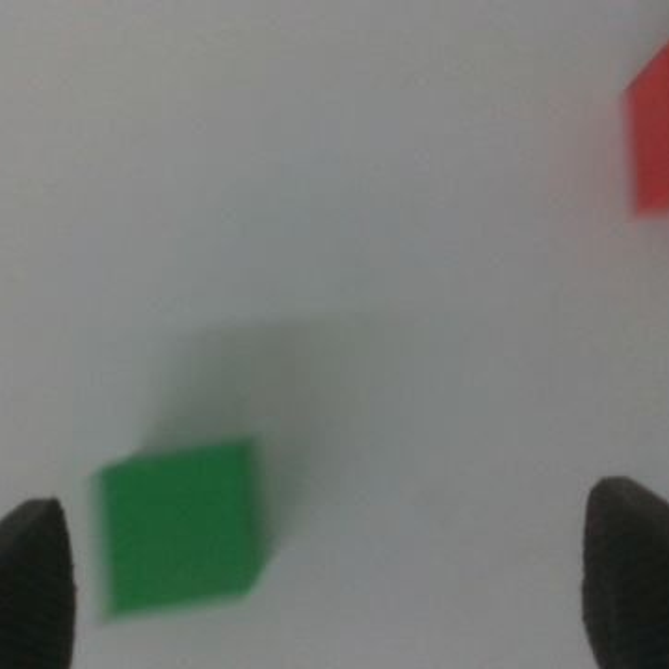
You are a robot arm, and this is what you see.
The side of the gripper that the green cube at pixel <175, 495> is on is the left.
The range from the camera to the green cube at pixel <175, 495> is 285 mm.
